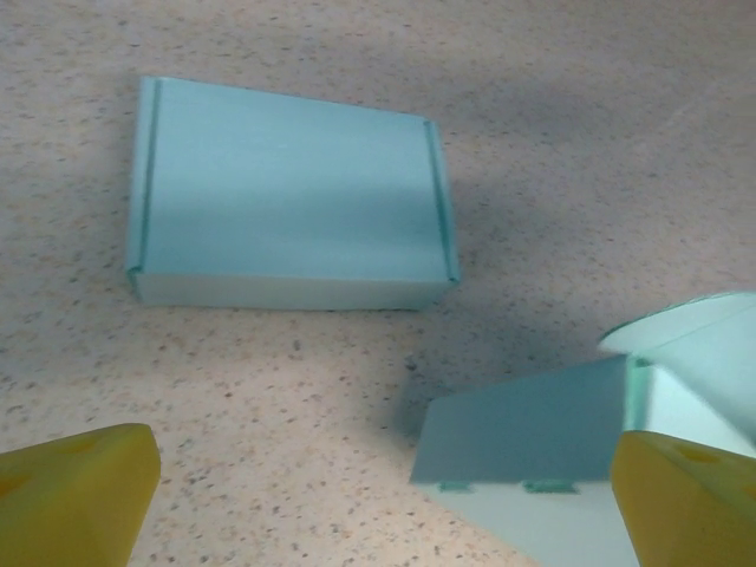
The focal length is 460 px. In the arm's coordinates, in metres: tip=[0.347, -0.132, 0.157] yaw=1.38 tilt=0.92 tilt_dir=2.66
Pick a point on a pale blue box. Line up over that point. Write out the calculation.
Pale blue box: at (277, 201)
Spot straight below the gripper: (277, 463)
Gap right in the image ≈ -0.018 m
Gap up in the image ≈ 0.114 m
Image right, in the arm's axes = (cos(yaw), sin(yaw)) = (cos(1.38), sin(1.38)) = (0.190, 0.982)
Image up, in the arm's axes = (-sin(yaw), cos(yaw)) = (-0.982, 0.190)
Move = gap right · image right + gap up · image up = -0.018 · (0.190, 0.982) + 0.114 · (-0.982, 0.190) = (-0.115, 0.004) m
New position = tip + move = (0.347, -0.132) + (-0.115, 0.004) = (0.232, -0.128) m
Length of the move = √((-0.115)² + 0.004²) = 0.115 m
Lined up before the move (within 0.02 m)? 0.115 ≥ 0.02, so no
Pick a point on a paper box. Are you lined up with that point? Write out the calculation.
Paper box: at (515, 454)
Spot straight below the gripper: (277, 463)
Gap right in the image ≈ 0.067 m
Gap up in the image ≈ 0.003 m
Image right, in the arm's axes = (cos(yaw), sin(yaw)) = (cos(1.38), sin(1.38)) = (0.190, 0.982)
Image up, in the arm's axes = (-sin(yaw), cos(yaw)) = (-0.982, 0.190)
Move = gap right · image right + gap up · image up = 0.067 · (0.190, 0.982) + 0.003 · (-0.982, 0.190) = (0.010, 0.066) m
New position = tip + move = (0.347, -0.132) + (0.010, 0.066) = (0.357, -0.066) m
Length of the move = √(0.010² + 0.066²) = 0.067 m
Lined up (within 0.02 m)? 0.067 ≥ 0.02, so no
